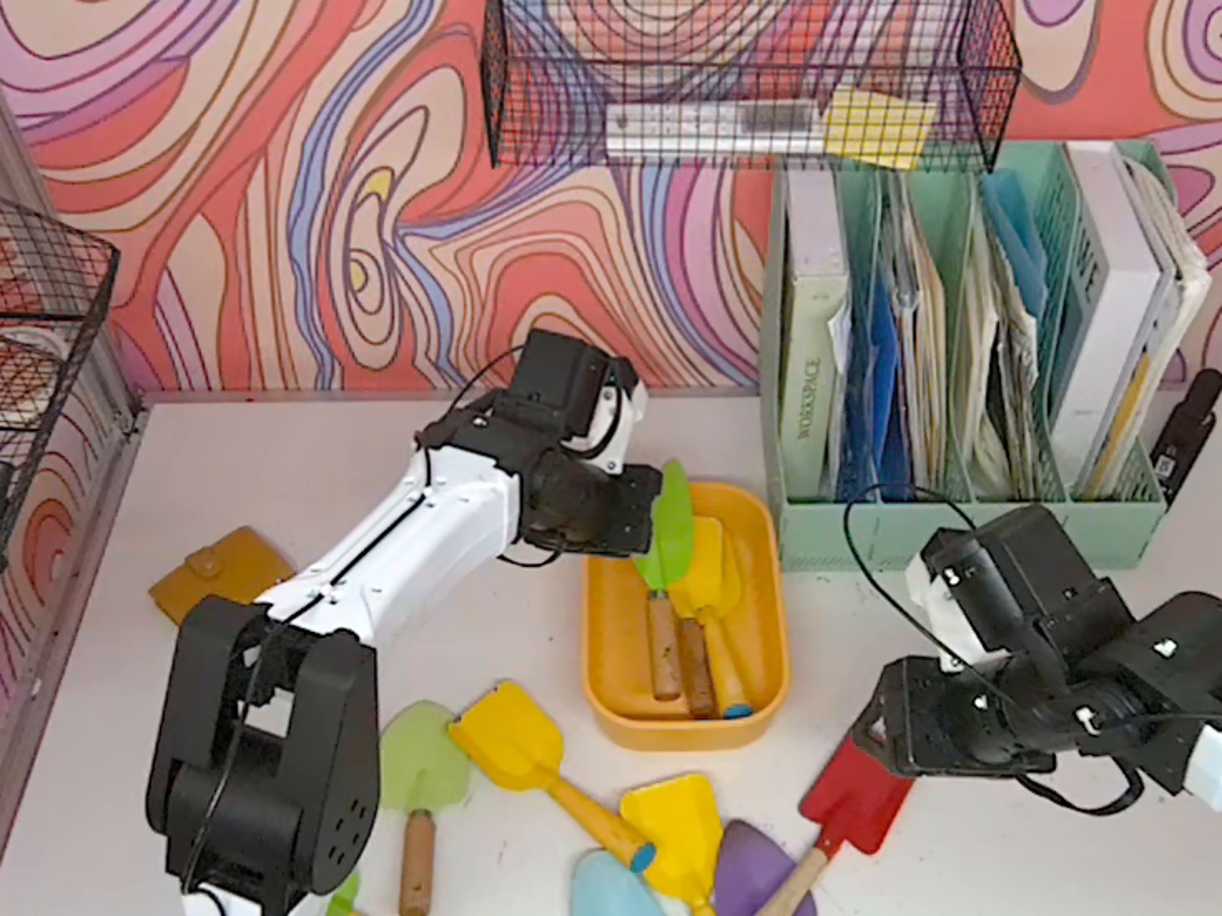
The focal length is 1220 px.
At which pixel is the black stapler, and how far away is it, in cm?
(1191, 423), 117.1 cm
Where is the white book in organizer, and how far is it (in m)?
(1138, 329), 0.987 m
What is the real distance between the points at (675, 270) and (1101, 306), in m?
0.392
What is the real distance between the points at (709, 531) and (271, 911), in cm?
58.5
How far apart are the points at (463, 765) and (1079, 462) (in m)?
0.609
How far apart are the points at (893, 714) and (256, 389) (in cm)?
81.0
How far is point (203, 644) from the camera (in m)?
0.557
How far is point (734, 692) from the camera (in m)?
0.971
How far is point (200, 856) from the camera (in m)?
0.575
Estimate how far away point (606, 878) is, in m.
0.898
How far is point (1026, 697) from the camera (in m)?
0.632
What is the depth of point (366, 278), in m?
1.163
